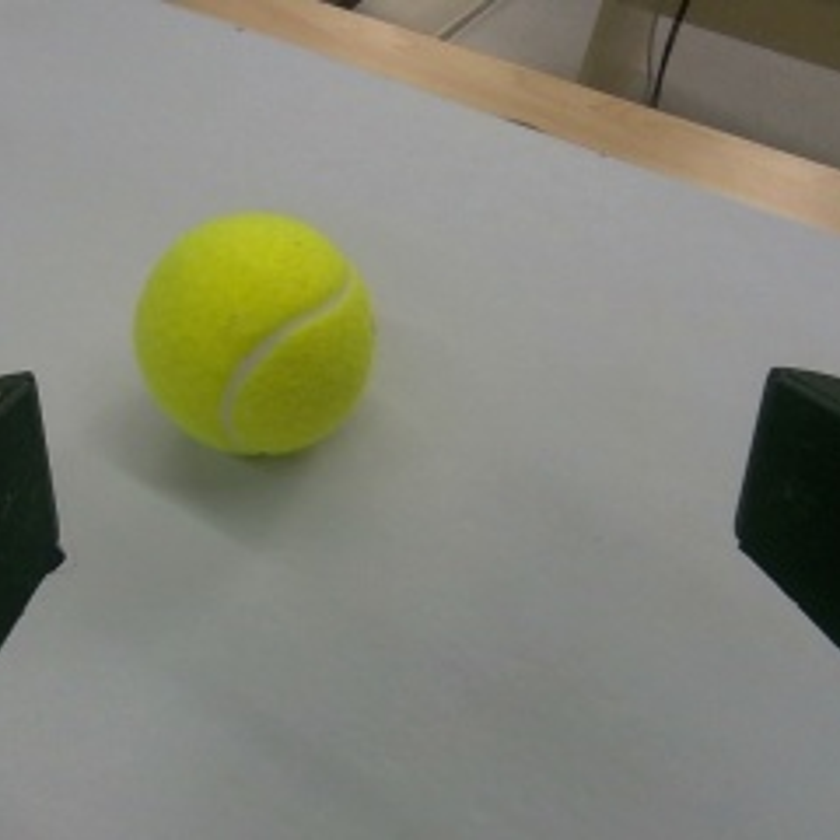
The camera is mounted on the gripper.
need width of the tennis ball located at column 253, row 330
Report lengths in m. 0.063 m
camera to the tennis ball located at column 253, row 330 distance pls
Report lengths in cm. 18.6 cm
